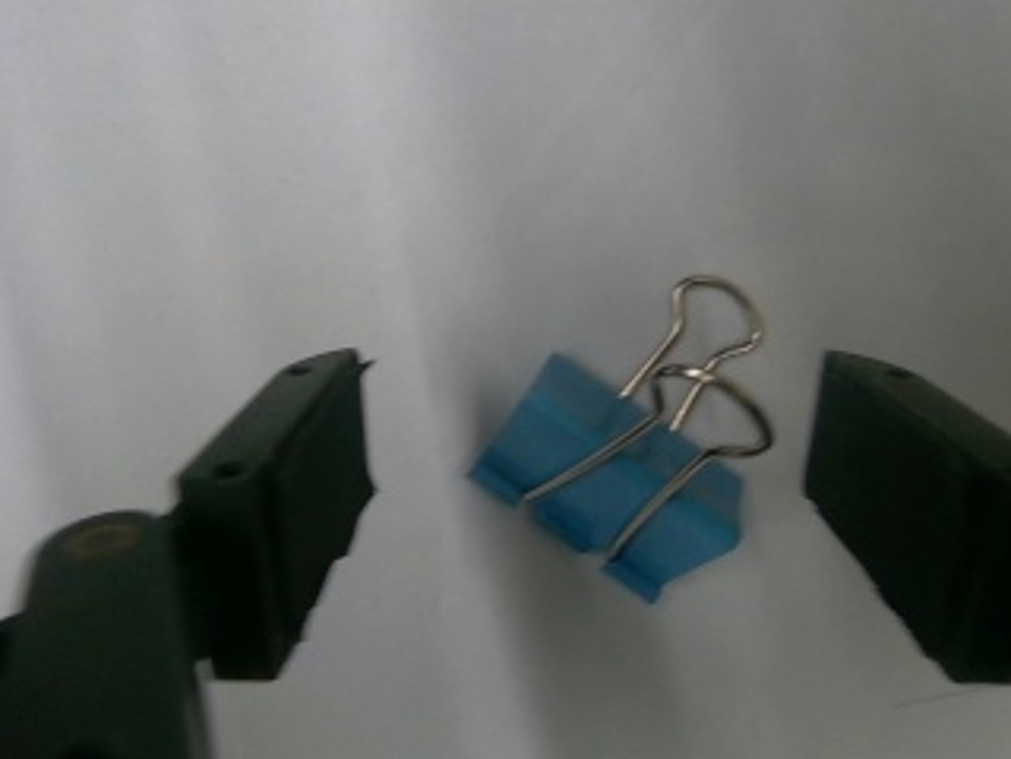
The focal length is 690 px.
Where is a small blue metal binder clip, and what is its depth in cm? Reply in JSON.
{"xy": [630, 491], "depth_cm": 11.6}
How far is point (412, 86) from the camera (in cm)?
12.9
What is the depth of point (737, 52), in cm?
12.5
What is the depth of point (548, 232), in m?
0.130
